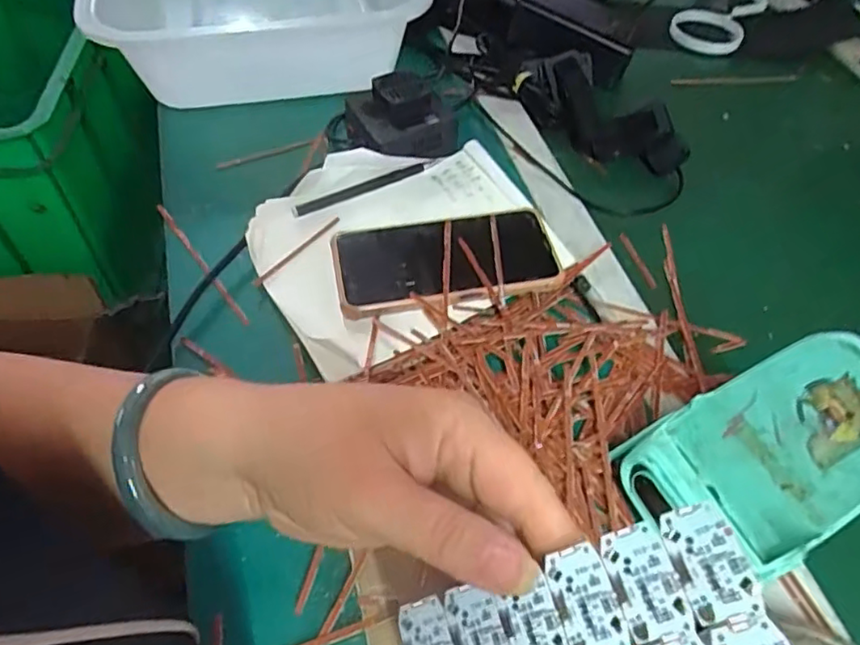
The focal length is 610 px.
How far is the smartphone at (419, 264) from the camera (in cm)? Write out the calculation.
Edge pixels: (336, 278), (549, 239)
Actual size across the line of sight ≈ 15.9 cm
Apparent size = √((549 − 336)² + (278 − 239)²) = 217 px
Depth = focal length × actual size / apparent size = 610 × 15.9 / 217 = 44.7 cm
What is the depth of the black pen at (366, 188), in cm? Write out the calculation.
Edge pixels: (294, 212), (439, 161)
Actual size across the line of sight ≈ 12.5 cm
Apparent size = √((439 − 294)² + (212 − 161)²) = 154 px
Depth = focal length × actual size / apparent size = 610 × 12.5 / 154 = 49.5 cm
